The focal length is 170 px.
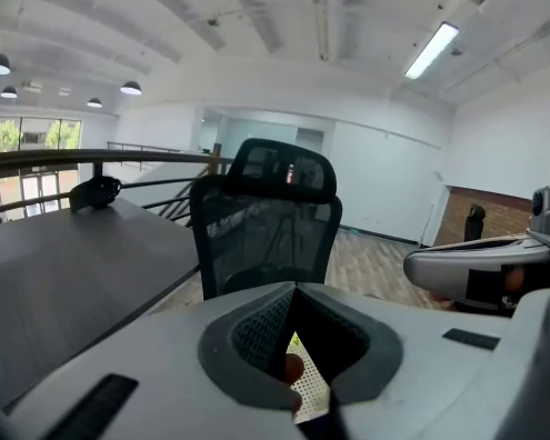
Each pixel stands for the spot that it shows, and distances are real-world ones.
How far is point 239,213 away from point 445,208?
4114 mm

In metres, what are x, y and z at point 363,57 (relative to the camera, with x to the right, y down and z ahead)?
(1.575, -2.977, 1.974)

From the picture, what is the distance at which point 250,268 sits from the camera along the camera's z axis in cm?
53.7

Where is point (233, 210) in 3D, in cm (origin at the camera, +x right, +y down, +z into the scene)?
(-12.5, -2.8, 50.5)

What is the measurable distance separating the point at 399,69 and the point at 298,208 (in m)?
3.727

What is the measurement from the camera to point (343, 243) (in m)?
2.608

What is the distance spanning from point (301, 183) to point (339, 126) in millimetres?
2991

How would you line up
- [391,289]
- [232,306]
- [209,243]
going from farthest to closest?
[391,289] > [209,243] > [232,306]

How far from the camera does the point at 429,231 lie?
2687mm

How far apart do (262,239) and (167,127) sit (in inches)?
188.99

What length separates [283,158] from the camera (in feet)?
1.613

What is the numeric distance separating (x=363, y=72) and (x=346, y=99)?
0.744 m

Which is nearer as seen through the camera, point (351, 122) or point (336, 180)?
point (336, 180)

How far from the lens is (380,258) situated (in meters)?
2.246

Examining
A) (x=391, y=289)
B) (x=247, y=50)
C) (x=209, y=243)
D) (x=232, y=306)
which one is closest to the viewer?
(x=232, y=306)

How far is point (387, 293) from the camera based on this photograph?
149.4cm

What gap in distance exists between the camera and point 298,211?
1.872ft

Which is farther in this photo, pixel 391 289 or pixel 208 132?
pixel 208 132

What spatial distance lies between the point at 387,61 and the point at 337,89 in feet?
3.676

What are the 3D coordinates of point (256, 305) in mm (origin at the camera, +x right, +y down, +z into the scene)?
(-10, 43, 81)

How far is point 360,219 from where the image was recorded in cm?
308.0

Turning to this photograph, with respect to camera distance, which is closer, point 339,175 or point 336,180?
point 336,180

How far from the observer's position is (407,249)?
262.4 cm
